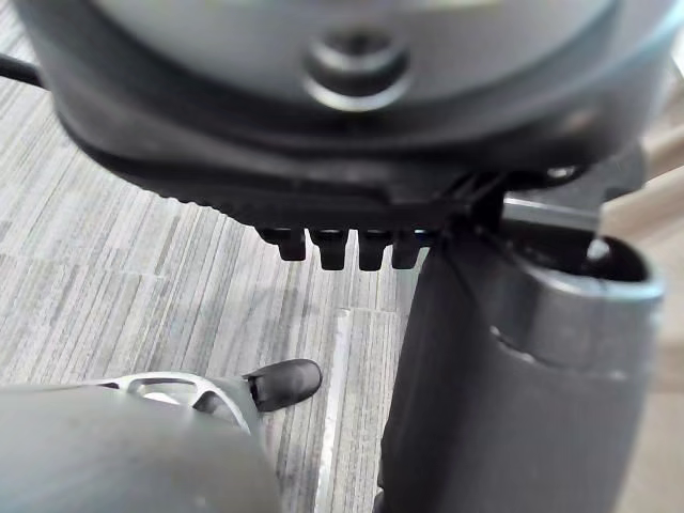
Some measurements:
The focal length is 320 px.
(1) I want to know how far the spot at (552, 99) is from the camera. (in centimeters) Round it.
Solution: 4 cm.
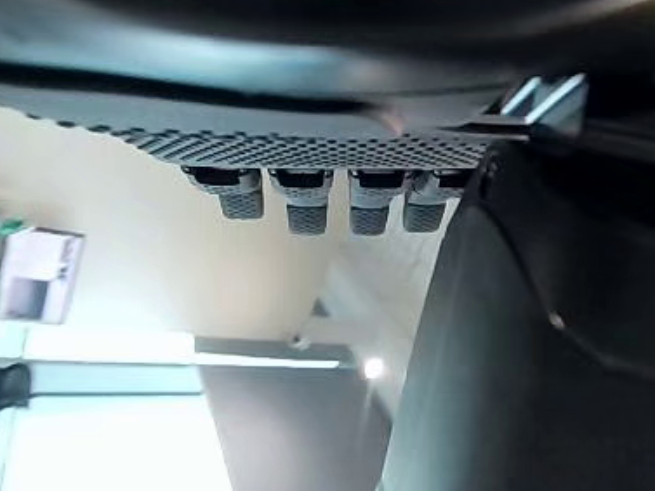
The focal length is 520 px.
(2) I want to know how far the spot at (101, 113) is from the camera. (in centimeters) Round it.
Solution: 6 cm.
